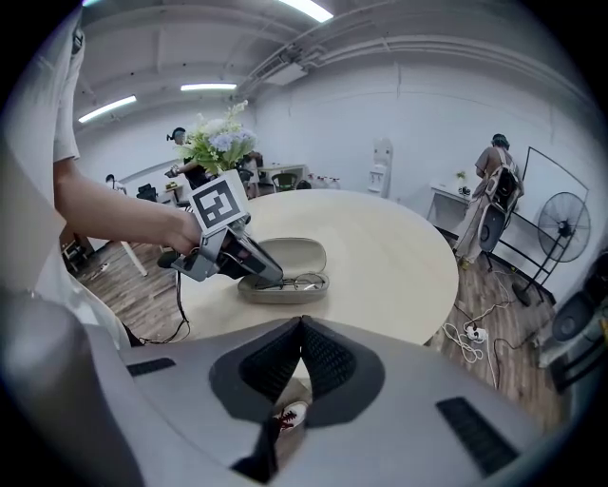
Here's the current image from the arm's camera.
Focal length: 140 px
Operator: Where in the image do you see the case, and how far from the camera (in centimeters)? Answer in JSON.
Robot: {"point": [296, 255], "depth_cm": 33.3}
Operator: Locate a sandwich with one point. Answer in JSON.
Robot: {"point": null}
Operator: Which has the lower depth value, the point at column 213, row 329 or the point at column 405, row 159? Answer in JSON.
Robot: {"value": "point at column 213, row 329"}
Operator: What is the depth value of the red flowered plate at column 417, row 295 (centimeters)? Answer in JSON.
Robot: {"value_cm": null}
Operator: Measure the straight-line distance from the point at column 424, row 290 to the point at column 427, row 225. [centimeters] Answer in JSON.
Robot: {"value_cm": 39.5}
